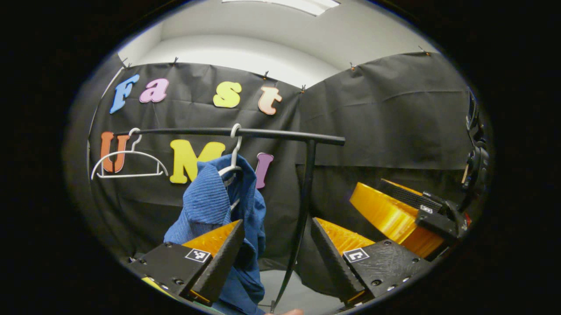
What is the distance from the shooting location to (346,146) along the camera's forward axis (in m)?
0.657

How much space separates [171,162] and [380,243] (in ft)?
2.829

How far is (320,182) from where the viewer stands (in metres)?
0.838

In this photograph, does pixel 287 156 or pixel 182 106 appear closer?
pixel 182 106

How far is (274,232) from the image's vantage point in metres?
0.966

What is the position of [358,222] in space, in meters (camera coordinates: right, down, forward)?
(0.411, 0.363, 0.567)

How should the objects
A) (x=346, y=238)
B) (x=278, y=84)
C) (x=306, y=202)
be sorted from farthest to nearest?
(x=278, y=84) → (x=306, y=202) → (x=346, y=238)

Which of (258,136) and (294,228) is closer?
(258,136)

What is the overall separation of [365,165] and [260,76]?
963 millimetres

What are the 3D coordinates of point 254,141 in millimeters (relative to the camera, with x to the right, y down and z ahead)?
(-152, -137, 885)

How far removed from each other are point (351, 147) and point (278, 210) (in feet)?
2.330

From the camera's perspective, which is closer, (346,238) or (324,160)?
(346,238)

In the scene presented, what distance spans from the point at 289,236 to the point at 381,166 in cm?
96.2

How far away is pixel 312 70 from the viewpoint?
194.4 cm

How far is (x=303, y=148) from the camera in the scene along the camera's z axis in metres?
0.986

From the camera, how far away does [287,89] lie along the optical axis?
0.977m

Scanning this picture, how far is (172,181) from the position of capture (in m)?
0.613

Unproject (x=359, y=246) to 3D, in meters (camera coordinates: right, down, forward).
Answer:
(0.060, 0.072, 0.072)

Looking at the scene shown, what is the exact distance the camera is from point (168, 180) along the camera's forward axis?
59.7 cm

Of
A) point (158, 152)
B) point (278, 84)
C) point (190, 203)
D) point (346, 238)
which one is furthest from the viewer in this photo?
point (278, 84)

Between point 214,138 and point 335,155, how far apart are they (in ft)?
2.267

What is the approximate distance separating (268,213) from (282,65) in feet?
7.184

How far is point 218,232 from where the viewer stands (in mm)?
101
